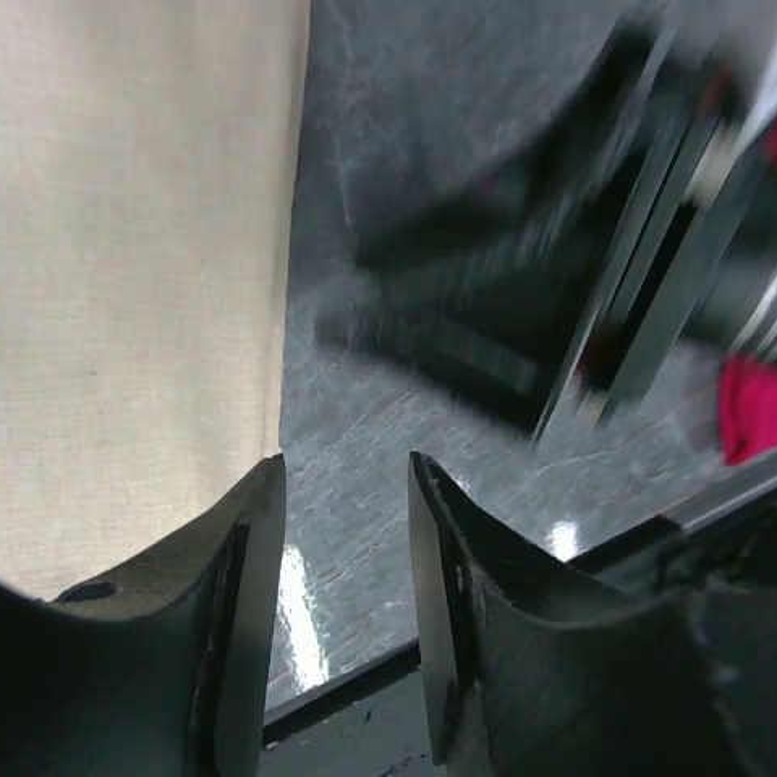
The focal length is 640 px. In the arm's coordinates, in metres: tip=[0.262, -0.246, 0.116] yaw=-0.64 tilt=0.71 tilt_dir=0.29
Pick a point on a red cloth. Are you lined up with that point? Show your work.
Red cloth: at (769, 405)
Where the gripper would land, going straight down: (221, 361)
Gap right in the picture ≈ 0.336 m
Gap up in the picture ≈ -0.071 m
Picture right, in the arm's axes = (cos(yaw), sin(yaw)) = (cos(-0.64), sin(-0.64)) = (0.802, -0.597)
Picture up, in the arm's axes = (-sin(yaw), cos(yaw)) = (0.597, 0.802)
Move = gap right × picture right + gap up × picture up = 0.336 × (0.802, -0.597) + (-0.071) × (0.597, 0.802) = (0.227, -0.258) m
Goal = tip + move = (0.262, -0.246) + (0.227, -0.258) = (0.489, -0.504) m
Length of the move = √(0.227² + (-0.258)²) = 0.344 m
Lined up (within 0.02 m)? 0.344 ≥ 0.02, so no
